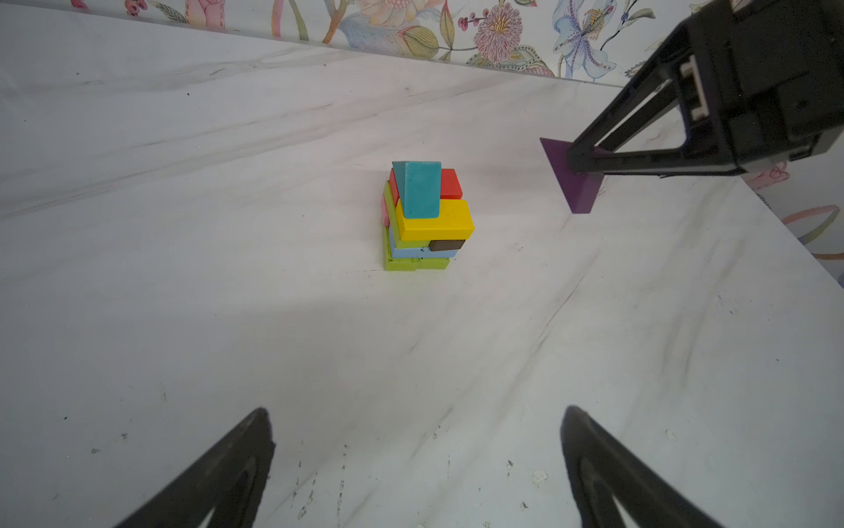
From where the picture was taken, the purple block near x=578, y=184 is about 209 millimetres away.
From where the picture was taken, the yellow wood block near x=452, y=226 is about 242 millimetres away.
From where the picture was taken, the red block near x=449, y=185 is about 265 millimetres away.
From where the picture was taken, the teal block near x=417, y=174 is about 227 millimetres away.
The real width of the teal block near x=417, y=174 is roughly 33 millimetres.
